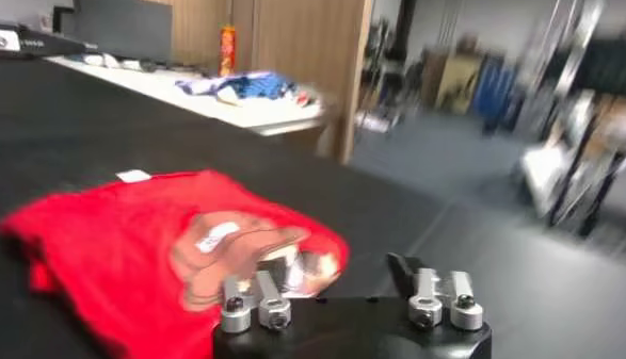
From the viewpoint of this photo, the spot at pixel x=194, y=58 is 5.6 feet away.
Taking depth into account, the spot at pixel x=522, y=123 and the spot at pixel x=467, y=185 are 4.8 feet apart.
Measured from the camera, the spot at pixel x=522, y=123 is 10.1 feet away.
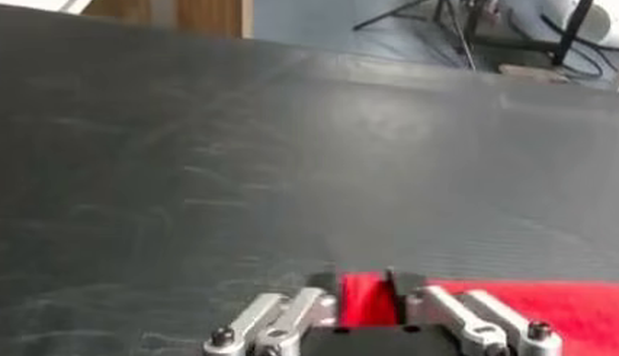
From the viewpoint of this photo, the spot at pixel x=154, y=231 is 0.8 feet away.
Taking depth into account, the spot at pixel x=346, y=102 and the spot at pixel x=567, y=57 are 7.7 feet apart.
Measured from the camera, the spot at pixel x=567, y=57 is 7.3 feet away.
